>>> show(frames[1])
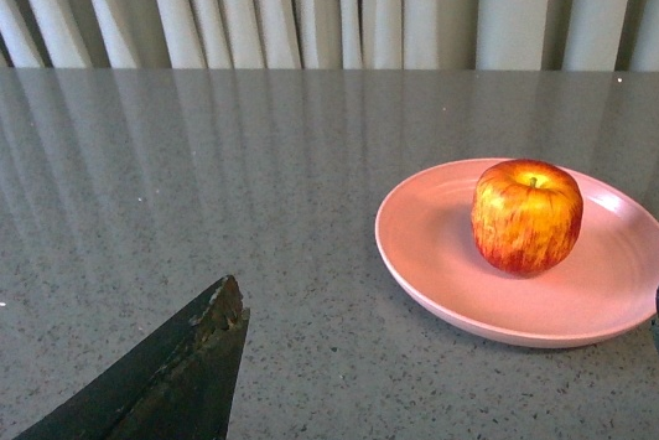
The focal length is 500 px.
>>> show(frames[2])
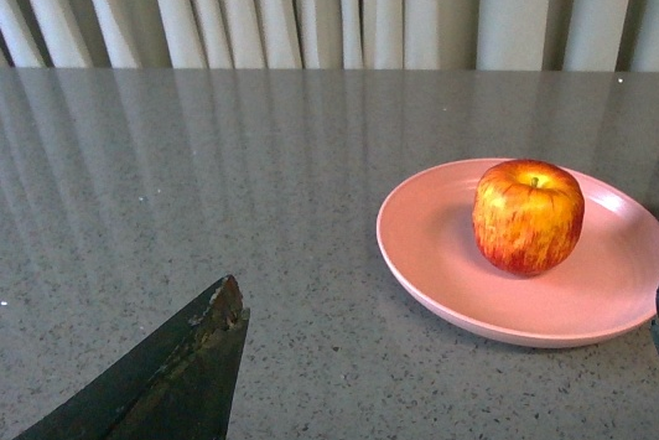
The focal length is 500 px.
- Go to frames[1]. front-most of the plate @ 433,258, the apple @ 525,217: the apple
